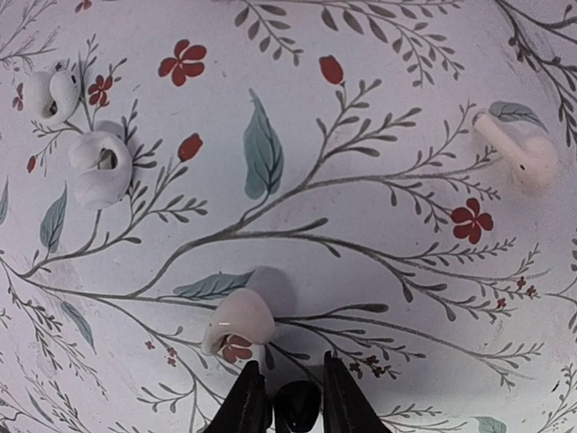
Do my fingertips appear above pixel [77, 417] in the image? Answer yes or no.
Yes.
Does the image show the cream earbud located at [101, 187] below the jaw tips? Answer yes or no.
No.
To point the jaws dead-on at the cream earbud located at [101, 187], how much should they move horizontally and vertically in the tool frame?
You'd move 6 centimetres left and 6 centimetres up.
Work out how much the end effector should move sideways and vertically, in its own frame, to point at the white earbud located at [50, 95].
It's 9 centimetres left and 9 centimetres up.
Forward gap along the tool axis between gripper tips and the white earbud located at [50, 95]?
4 centimetres along the approach axis.
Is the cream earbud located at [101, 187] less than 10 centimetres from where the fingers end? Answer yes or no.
Yes.
